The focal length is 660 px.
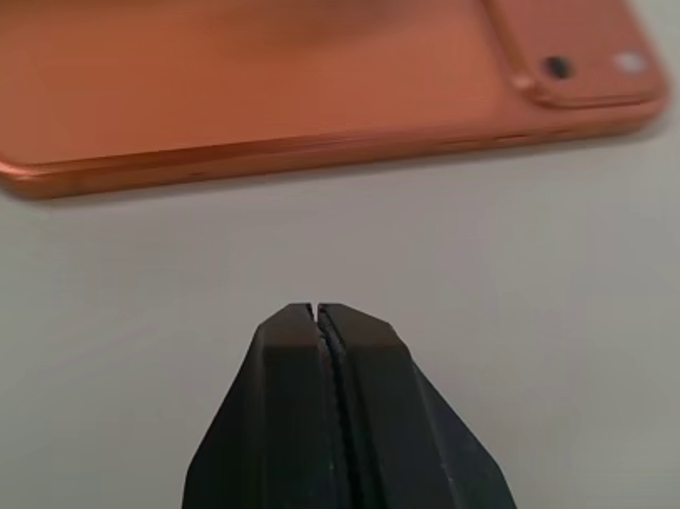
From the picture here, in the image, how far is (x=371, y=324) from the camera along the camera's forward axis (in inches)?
3.35

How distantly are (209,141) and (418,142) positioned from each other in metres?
0.051

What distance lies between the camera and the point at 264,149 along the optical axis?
148mm

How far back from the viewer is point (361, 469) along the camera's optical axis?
0.063 m

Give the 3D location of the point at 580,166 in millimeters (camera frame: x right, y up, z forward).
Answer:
(62, 23, 180)

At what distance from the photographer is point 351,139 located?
0.157m

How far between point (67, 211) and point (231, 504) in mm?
93

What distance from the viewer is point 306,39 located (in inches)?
6.46

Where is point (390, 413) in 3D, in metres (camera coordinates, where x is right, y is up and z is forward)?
(0.005, -0.016, 0.068)

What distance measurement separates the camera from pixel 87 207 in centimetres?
13.4

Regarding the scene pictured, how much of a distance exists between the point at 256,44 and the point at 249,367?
10.5cm

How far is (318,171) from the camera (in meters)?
0.155

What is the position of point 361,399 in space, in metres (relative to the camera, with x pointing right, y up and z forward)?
(0.002, -0.015, 0.069)

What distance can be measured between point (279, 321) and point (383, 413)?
0.023m

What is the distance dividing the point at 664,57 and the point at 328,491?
194 mm

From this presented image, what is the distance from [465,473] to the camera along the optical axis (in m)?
0.066

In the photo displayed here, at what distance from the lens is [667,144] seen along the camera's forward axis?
0.193 m
